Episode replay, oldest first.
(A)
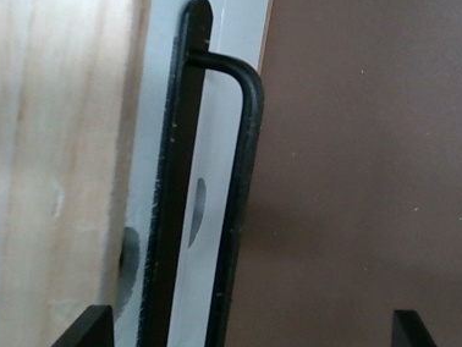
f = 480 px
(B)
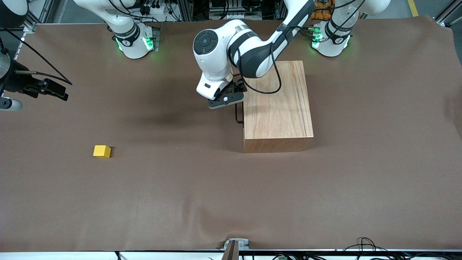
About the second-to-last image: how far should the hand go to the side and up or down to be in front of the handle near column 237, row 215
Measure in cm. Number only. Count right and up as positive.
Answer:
(-0.8, 3.6)
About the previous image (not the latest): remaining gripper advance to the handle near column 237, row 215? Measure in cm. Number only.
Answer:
3.1
